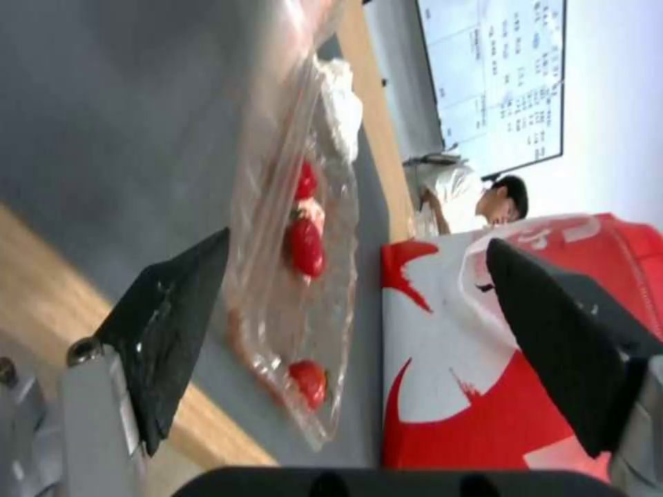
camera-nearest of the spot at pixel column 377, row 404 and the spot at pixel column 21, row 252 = The spot at pixel column 21, row 252.
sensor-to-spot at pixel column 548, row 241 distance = 34 cm.
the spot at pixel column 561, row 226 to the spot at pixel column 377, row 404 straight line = 24 cm.
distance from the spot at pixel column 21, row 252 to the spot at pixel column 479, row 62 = 312 cm.
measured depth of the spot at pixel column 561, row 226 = 34 cm.
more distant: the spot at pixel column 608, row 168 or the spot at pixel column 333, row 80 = The spot at pixel column 608, row 168.
